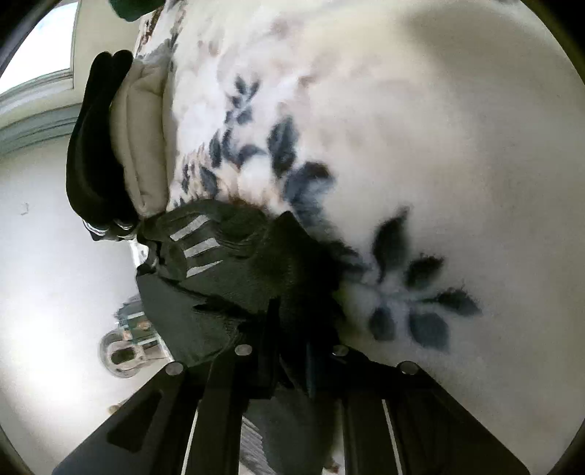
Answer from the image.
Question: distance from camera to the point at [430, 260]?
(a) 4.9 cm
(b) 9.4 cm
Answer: b

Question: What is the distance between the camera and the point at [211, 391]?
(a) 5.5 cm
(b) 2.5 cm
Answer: a

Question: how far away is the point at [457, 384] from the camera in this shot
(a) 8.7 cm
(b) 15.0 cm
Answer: a

